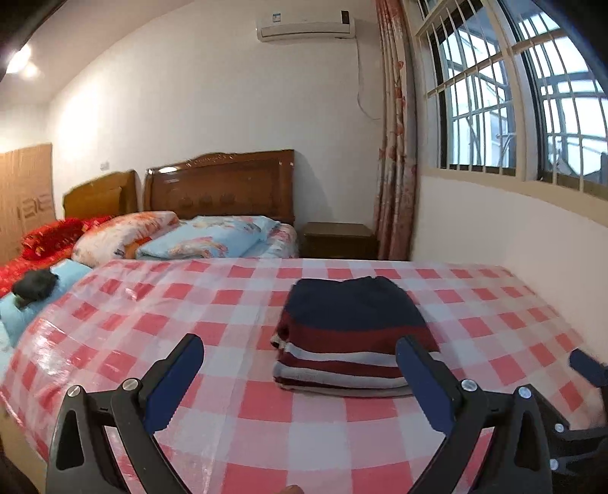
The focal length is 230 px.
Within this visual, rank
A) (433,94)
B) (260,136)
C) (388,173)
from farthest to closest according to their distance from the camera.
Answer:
(260,136) → (388,173) → (433,94)

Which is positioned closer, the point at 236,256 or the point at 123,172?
the point at 236,256

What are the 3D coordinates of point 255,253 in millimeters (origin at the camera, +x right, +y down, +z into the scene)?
(-228, -55, 1161)

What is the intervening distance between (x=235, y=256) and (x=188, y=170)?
119.9 cm

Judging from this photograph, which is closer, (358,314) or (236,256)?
(358,314)

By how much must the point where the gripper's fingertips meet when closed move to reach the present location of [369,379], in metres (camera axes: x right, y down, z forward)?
(0.070, 0.082, 0.080)

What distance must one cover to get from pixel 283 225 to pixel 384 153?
892 millimetres

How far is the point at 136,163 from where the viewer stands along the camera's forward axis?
1.728m

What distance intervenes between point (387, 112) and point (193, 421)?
5.791ft

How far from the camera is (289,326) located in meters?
0.264

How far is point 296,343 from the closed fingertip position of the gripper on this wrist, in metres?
0.121

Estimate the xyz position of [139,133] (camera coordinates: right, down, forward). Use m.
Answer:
(-1.595, -1.292, 1.619)

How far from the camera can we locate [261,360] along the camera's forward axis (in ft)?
0.869

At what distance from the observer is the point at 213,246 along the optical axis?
0.917 m

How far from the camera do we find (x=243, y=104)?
153.3 centimetres

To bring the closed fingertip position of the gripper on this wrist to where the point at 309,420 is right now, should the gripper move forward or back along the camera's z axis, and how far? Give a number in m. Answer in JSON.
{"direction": "forward", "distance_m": 0.057}

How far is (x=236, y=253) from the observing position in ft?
3.416

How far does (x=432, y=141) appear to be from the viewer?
3.547 ft

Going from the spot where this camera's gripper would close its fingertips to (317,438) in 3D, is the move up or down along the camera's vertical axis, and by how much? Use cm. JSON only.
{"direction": "down", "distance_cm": 12.1}

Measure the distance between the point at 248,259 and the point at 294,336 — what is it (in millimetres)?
342

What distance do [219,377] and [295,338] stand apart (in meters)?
0.101

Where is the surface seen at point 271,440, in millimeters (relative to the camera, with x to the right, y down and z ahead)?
(-27, 157, 165)

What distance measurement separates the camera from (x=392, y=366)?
8.39 inches

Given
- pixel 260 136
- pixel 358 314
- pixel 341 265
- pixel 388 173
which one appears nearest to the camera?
pixel 358 314

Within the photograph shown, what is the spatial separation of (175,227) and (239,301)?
1113 millimetres

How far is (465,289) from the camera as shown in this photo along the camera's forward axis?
0.401m

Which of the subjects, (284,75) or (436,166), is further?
(284,75)
